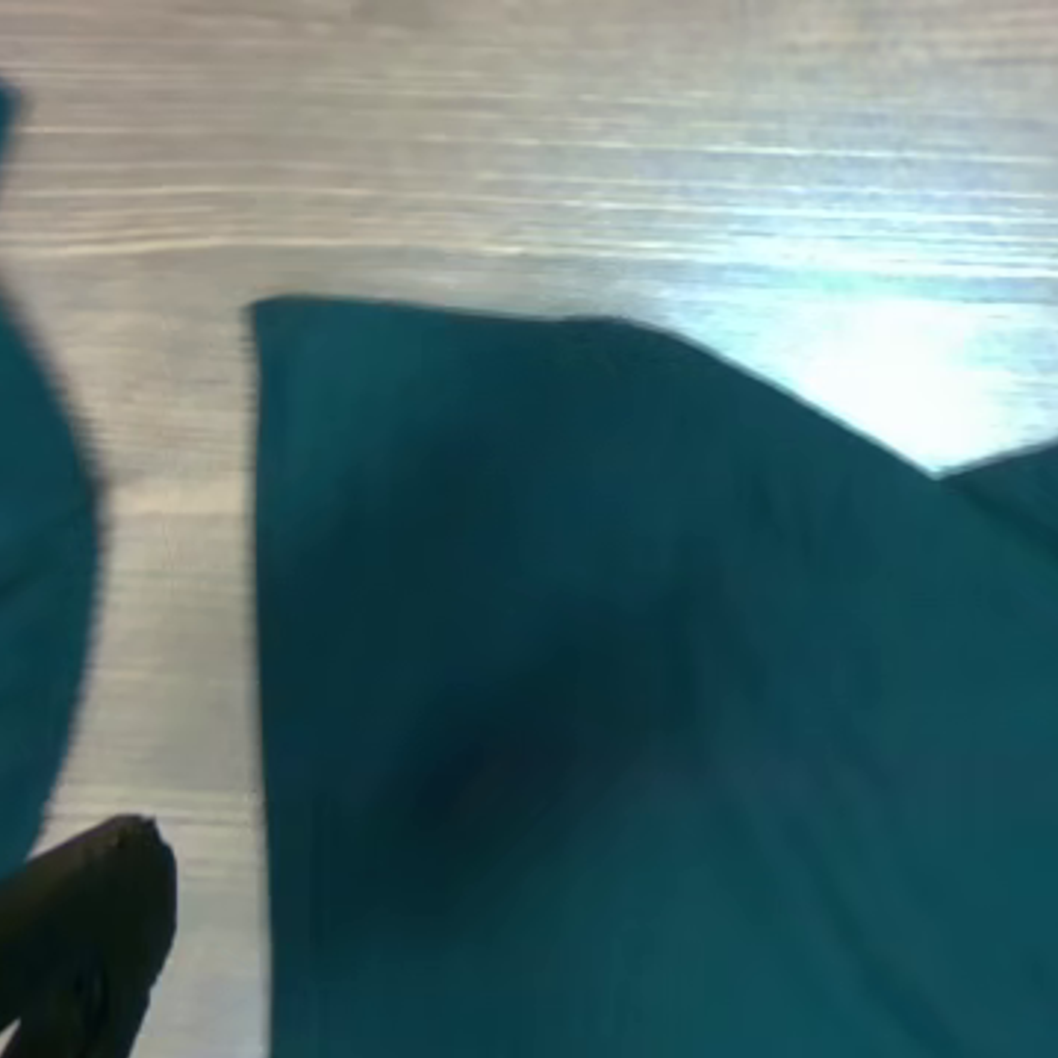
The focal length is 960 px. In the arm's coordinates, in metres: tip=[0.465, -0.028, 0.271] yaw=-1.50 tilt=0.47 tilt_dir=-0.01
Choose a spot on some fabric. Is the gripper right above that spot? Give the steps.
Fabric: pixel (735, 702)
Where the gripper would land: (607, 626)
Offset right in the picture ≈ 0.049 m
Offset up in the picture ≈ -0.029 m
Picture right, in the arm's axes = (cos(yaw), sin(yaw)) = (cos(-1.50), sin(-1.50)) = (0.071, -0.997)
Picture up, in the arm's axes = (-sin(yaw), cos(yaw)) = (0.997, 0.071)
Move = offset right · picture right + offset up · picture up = 0.049 · (0.071, -0.997) + (-0.029) · (0.997, 0.071) = (-0.025, -0.051) m
New position = tip + move = (0.465, -0.028) + (-0.025, -0.051) = (0.440, -0.079) m
Length of the move = √((-0.025)² + (-0.051)²) = 0.057 m
Lined up (within 0.02 m)? 0.057 ≥ 0.02, so no
